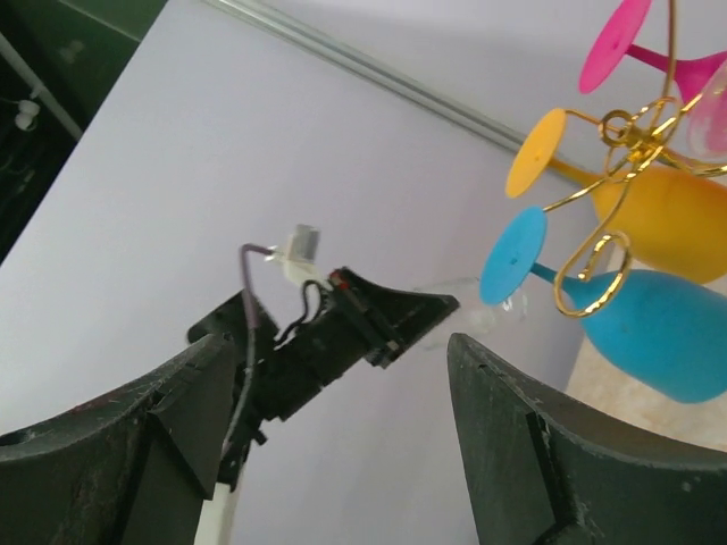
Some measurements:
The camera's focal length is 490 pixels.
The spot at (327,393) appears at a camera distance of 82 cm.
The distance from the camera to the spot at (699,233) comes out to 36 cm.
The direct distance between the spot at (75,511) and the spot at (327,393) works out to 78 cm.
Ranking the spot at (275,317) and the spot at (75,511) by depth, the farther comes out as the spot at (275,317).
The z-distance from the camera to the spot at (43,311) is 76 cm.
